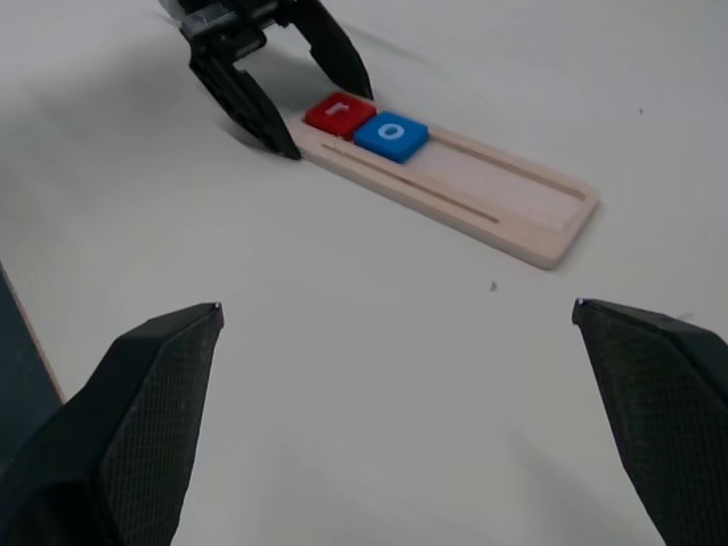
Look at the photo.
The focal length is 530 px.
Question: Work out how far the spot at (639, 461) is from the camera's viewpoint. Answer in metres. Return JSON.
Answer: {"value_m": 0.084}

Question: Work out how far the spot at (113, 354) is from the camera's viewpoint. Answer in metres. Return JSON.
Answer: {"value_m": 0.072}

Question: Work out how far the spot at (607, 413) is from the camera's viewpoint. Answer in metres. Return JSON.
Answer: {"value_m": 0.097}

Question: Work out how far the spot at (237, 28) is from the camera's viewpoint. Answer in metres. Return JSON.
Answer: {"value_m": 0.293}

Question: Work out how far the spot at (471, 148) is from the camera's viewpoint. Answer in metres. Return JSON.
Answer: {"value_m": 0.295}

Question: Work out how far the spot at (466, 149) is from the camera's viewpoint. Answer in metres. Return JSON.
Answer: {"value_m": 0.296}

